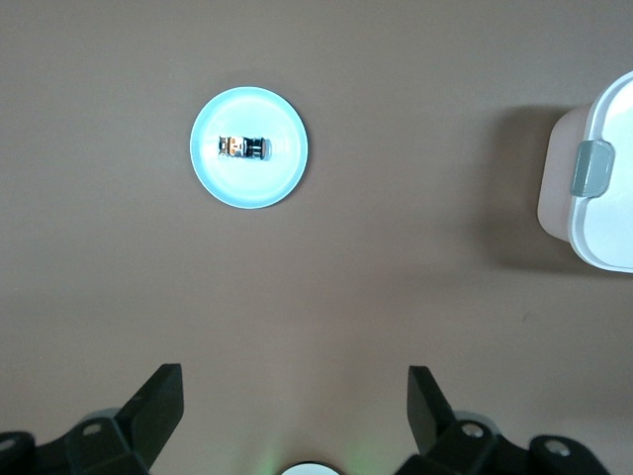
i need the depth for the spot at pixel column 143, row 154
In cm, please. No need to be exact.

Approximately 62cm.

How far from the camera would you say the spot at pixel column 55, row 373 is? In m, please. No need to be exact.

I'd estimate 0.69m.

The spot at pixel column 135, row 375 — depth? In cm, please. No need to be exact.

Around 69cm.

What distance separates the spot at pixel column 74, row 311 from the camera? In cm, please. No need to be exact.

The depth is 67cm.

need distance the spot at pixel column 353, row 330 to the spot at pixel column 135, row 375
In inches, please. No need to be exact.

About 16in.

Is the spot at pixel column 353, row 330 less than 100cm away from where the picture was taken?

yep

